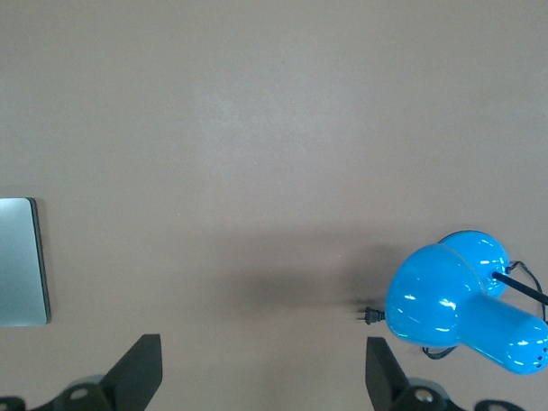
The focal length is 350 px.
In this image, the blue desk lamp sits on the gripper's right.
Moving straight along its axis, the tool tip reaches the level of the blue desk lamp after 167 millimetres.
